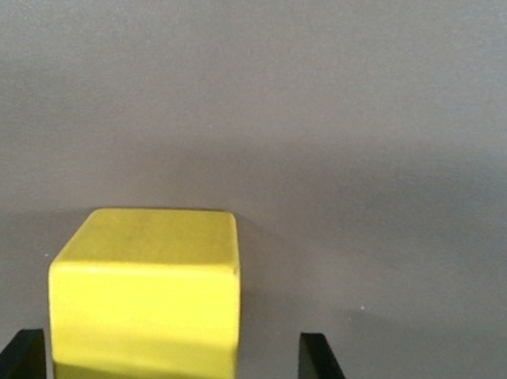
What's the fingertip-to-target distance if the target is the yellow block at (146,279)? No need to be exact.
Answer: 0.05 m
